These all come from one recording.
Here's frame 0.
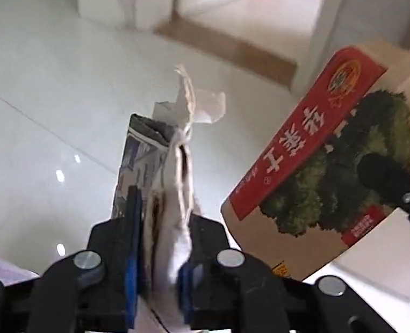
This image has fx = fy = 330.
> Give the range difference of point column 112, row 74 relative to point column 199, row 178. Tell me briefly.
Point column 112, row 74 is 23.4cm farther back.
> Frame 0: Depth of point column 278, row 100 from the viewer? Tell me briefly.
The camera is 137.9cm from point column 278, row 100.
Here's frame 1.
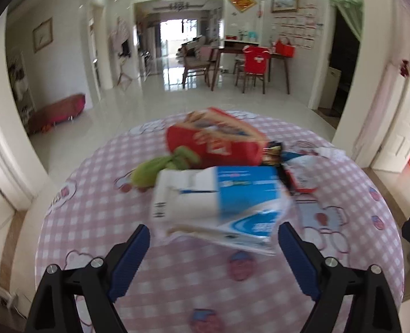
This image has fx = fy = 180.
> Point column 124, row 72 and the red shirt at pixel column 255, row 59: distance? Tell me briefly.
Close to 278.1cm.
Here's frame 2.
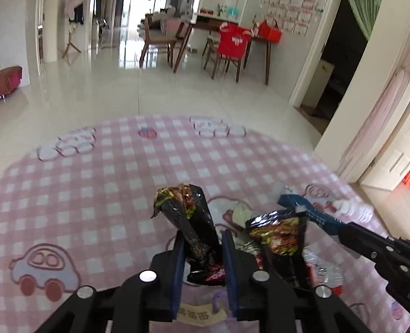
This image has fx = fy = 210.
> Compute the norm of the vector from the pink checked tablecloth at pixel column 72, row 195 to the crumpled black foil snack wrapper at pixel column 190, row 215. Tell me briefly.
About 11.1cm apart.
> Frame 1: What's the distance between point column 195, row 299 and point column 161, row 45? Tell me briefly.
519.1cm
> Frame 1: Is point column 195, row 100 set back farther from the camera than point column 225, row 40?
no
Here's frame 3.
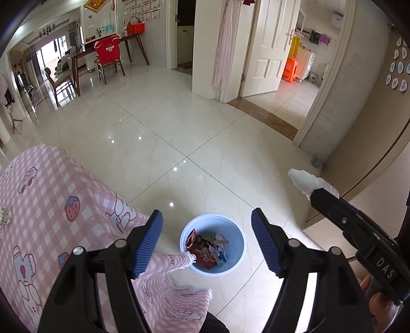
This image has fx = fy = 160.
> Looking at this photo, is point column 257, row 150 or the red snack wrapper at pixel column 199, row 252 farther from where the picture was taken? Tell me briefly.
point column 257, row 150
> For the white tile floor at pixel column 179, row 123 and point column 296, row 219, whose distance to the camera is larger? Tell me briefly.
My answer is the white tile floor at pixel column 179, row 123.
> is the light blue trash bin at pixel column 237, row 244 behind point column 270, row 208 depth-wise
no
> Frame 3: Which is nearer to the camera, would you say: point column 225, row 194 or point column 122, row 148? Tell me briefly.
Point column 225, row 194 is closer to the camera.
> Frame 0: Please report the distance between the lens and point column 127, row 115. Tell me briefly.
The camera is 117.0cm from point column 127, row 115.
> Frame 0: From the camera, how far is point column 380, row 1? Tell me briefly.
Close to 96.9cm.
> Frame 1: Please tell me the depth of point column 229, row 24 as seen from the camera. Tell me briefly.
298.2cm, roughly.
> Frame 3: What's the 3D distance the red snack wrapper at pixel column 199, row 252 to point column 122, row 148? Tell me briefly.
My estimate is 90.4cm.
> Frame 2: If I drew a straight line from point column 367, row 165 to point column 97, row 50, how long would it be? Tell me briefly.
Roughly 432.2cm.
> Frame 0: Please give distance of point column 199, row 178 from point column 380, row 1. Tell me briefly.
About 91.2cm, straight-line.
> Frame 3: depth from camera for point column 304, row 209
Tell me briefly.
About 88.2cm from the camera.
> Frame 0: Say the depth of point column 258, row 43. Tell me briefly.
The camera is 164.4cm from point column 258, row 43.
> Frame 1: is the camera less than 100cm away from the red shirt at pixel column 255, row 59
no
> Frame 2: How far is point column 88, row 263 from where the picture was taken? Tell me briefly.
Looks like 11.5cm.
